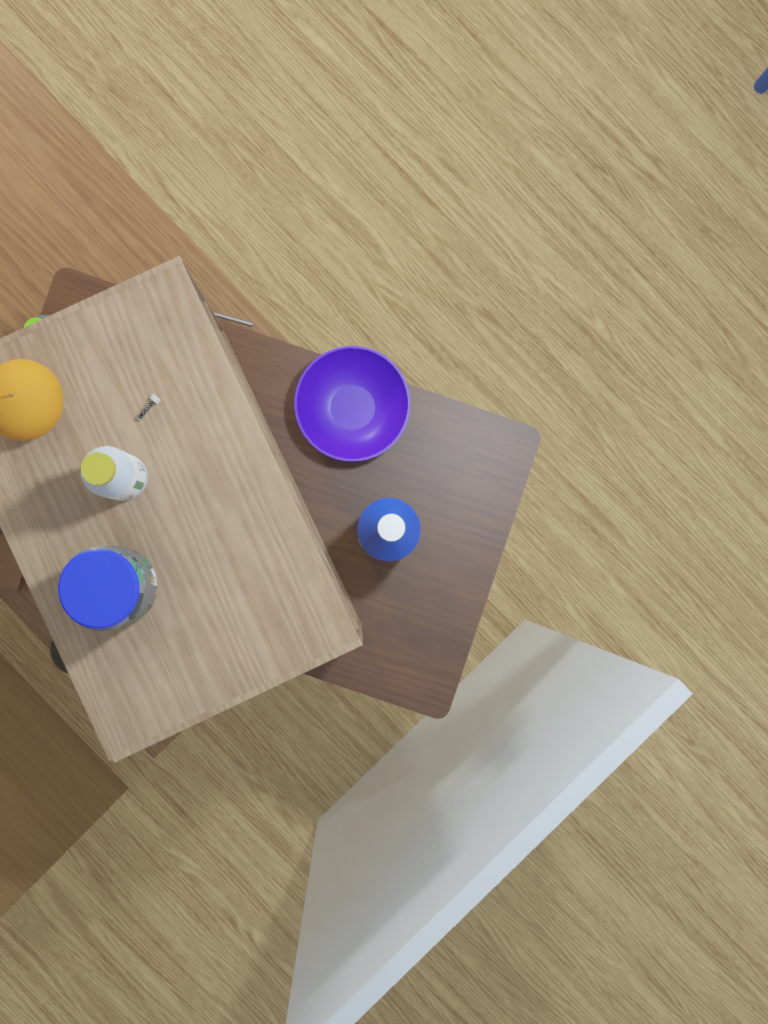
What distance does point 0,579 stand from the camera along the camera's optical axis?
1.758 metres

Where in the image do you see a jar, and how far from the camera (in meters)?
(107, 587), 1.253 meters

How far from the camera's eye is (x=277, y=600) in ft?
4.477

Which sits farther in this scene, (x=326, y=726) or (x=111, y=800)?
(x=326, y=726)

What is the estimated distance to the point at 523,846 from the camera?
1290mm

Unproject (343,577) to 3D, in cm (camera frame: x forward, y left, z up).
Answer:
(179.0, 5.4, -8.8)

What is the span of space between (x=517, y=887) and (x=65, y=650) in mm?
1376

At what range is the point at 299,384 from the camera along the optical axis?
1744 millimetres

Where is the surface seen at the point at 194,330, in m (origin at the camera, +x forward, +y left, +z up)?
(1.372, 0.194, 0.186)

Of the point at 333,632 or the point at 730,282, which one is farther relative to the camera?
the point at 730,282

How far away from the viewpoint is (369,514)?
1587mm

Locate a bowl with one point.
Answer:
(352, 403)

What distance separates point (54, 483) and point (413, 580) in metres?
0.582

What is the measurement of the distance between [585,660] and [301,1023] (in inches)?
23.91

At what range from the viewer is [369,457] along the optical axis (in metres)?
1.742

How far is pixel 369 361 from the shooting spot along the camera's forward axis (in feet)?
5.816

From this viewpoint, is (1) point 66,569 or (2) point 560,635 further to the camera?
(2) point 560,635

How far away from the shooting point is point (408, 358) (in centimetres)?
250.9

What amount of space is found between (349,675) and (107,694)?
48.9 centimetres
